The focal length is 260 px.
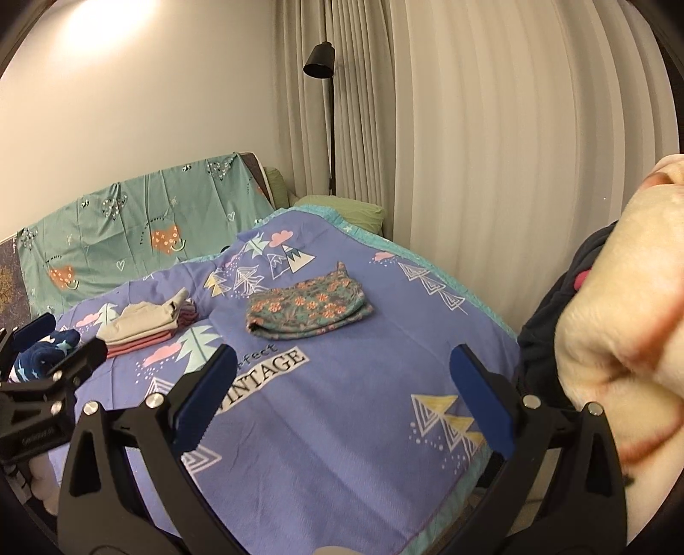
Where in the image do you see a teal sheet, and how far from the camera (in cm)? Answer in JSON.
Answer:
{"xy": [128, 231], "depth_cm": 87.4}

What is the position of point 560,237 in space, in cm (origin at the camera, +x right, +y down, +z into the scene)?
(67.6, -10.3, 60.0)

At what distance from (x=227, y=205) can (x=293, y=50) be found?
99.4cm

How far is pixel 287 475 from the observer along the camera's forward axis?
0.213 meters

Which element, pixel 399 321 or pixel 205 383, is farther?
pixel 399 321

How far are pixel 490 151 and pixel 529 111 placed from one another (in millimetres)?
201

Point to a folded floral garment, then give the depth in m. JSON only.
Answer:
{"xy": [309, 310], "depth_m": 0.437}

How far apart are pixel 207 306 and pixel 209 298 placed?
1.46 inches

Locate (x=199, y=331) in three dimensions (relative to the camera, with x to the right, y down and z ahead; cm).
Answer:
(-27.2, 11.6, 43.7)

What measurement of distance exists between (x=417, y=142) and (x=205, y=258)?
35.75 inches

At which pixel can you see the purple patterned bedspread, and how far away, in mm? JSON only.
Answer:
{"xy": [342, 406], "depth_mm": 300}

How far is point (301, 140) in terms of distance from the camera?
1.346 m

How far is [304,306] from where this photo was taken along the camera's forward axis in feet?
1.456

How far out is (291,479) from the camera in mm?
209

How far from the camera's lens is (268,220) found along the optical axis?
977 millimetres

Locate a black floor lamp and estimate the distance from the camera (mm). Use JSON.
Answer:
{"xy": [321, 60], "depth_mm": 776}

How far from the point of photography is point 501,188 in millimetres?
701

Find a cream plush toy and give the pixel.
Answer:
(620, 320)

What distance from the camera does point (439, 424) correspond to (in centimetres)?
28.4

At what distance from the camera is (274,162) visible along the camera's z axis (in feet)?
5.107

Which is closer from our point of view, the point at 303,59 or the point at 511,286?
the point at 511,286
